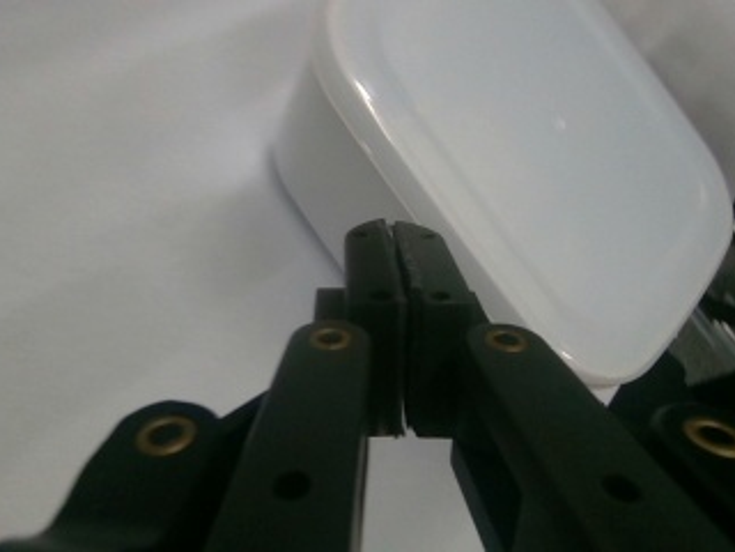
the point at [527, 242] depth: 120 mm
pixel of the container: [511, 162]
